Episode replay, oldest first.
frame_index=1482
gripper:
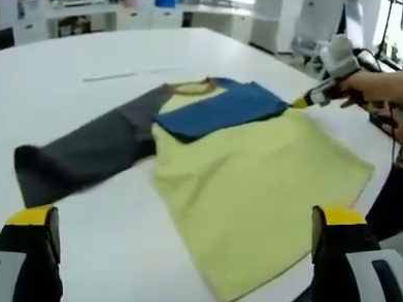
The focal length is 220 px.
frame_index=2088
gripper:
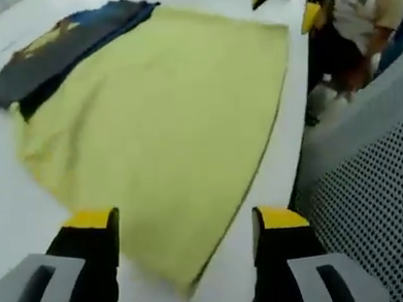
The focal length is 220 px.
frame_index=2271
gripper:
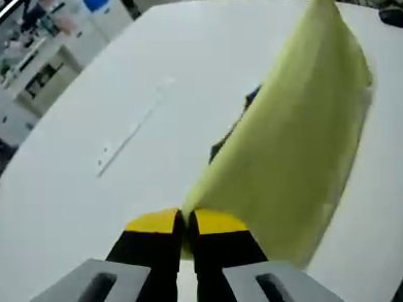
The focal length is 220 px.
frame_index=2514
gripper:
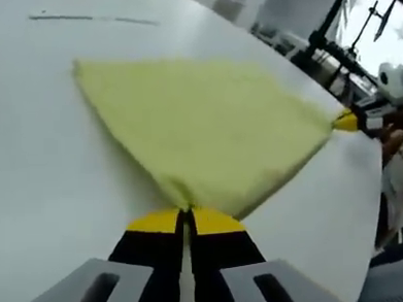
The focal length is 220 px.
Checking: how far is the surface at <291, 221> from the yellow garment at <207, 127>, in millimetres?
122
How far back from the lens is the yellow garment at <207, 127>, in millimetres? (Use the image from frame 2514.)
213
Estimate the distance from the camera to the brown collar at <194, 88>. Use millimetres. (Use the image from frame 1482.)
476
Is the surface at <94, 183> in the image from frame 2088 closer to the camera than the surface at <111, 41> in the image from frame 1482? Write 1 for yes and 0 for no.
1
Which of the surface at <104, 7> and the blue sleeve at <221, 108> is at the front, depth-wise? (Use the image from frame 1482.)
blue sleeve at <221, 108>
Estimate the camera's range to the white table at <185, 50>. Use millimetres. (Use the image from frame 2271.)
567
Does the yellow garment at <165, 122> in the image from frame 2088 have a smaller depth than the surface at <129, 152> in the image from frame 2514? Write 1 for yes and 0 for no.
0
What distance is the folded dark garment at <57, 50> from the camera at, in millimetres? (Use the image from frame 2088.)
261
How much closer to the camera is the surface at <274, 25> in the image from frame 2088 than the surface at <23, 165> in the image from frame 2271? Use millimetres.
325
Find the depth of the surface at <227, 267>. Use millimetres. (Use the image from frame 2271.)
69
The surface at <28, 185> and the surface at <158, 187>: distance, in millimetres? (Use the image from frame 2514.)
92
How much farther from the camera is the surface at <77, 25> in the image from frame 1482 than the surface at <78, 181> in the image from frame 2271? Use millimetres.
2970
